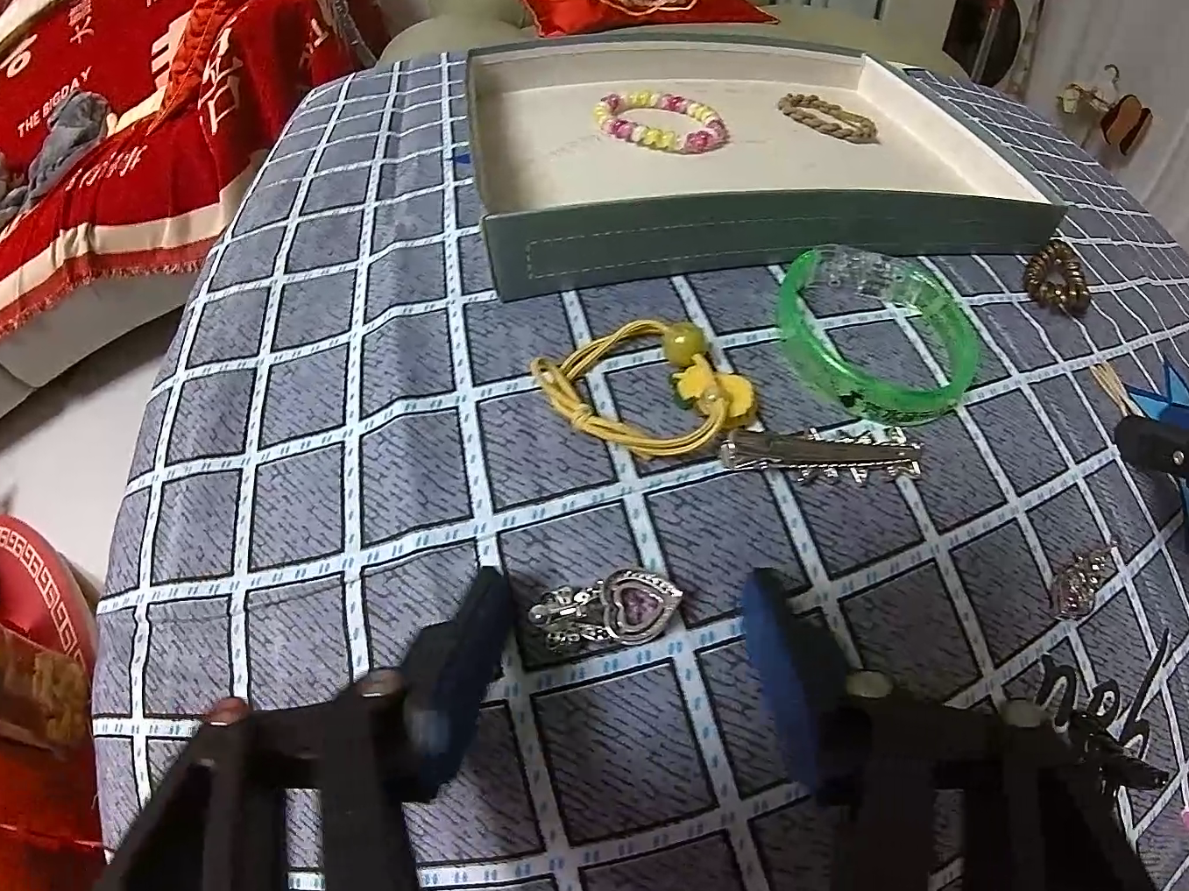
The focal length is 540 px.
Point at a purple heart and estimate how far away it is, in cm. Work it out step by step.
Position in the image: (612, 613)
Edges: (540, 632), (683, 593)
Size in pixels = sqrt((683 - 540)^2 + (632 - 593)^2) = 148 px
Physical size ≈ 3.5 cm
Depth = focal length * physical size / size in pixels = 540 * 3.5 / 148 = 12.8 cm
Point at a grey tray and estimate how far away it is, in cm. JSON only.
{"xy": [708, 245], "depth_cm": 17.7}
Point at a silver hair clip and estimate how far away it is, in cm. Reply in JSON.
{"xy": [821, 449], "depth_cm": 14.5}
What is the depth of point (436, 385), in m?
0.158
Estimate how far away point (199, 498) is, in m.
0.132
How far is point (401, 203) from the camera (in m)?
0.214
